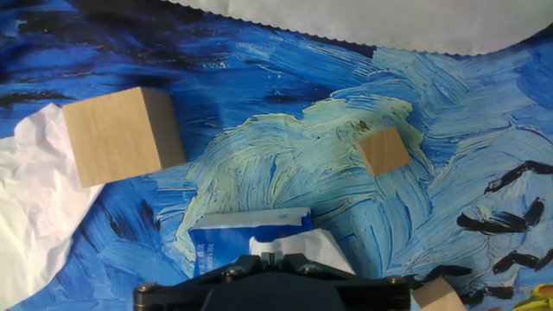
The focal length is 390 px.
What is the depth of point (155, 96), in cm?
29.6
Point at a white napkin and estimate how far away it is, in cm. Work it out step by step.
Position in the image: (45, 199)
Endpoints: (51, 104), (51, 279)
Span in pixels = 279 - 104 = 175 px
Physical span ≈ 15.0 cm
Depth = focal length · physical span / span in pixels = 390 · 15.0 / 175 = 33.4 cm
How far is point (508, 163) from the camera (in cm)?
32.0
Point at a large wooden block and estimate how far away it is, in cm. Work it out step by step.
Position in the image: (122, 123)
Endpoints: (73, 147), (177, 121)
Span in pixels = √((177 - 73)² + (147 - 121)²) = 107 px
Physical span ≈ 7.8 cm
Depth = focal length · physical span / span in pixels = 390 · 7.8 / 107 = 28.4 cm
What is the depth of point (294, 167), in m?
0.33
